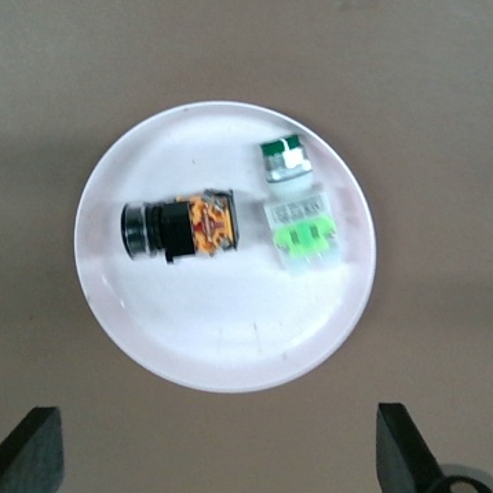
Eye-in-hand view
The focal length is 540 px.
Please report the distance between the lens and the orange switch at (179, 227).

Roughly 312 millimetres

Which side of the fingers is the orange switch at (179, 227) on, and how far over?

35 millimetres left

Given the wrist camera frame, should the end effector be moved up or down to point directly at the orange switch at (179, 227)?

Up

